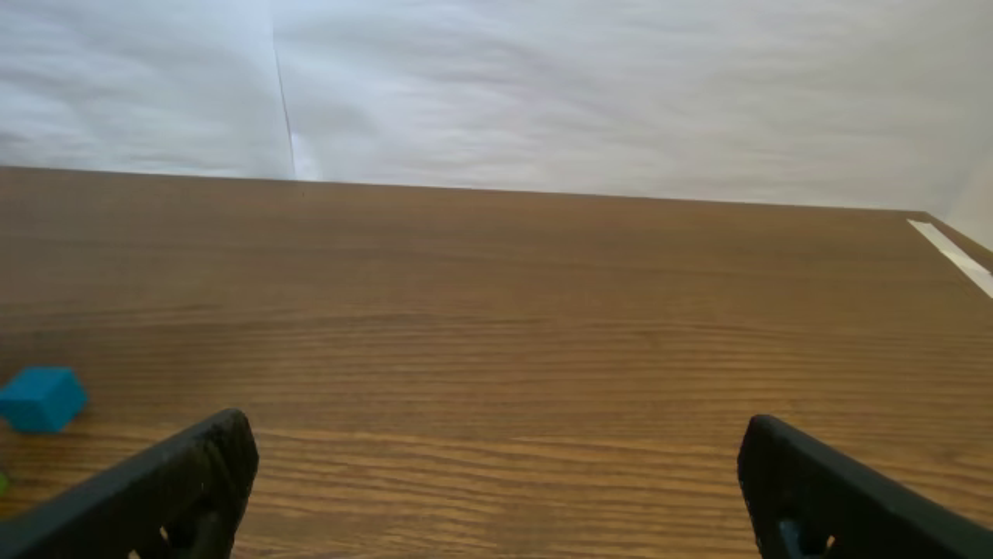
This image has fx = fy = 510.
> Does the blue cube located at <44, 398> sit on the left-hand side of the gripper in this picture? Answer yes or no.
yes
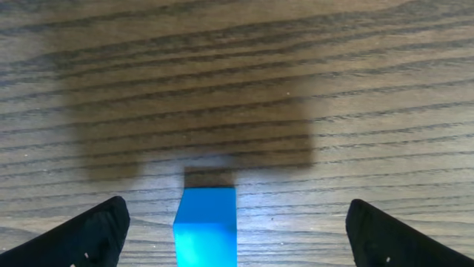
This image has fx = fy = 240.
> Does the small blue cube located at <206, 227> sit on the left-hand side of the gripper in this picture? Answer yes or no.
yes
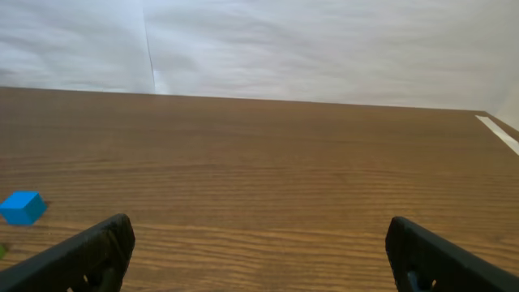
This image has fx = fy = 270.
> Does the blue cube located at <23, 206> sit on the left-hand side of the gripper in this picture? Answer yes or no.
yes
